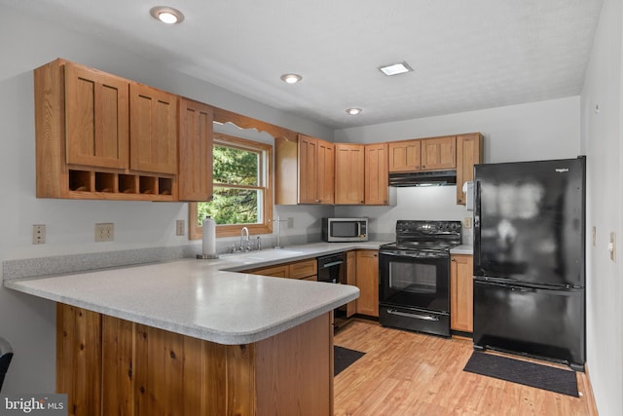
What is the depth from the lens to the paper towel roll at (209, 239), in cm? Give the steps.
Edges: (209, 216), (209, 258)
Real span across the view: about 34.0 cm
Span in pixels = 258 - 216 = 42 px
Focal length: about 380 px
Depth = focal length * real span / span in pixels = 380 * 34.0 / 42 = 307.6 cm
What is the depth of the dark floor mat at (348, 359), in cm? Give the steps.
Edges: (333, 353), (365, 353)
Real span across the view: about 27.5 cm
Span in pixels = 365 - 333 = 32 px
Depth = focal length * real span / span in pixels = 380 * 27.5 / 32 = 326.6 cm
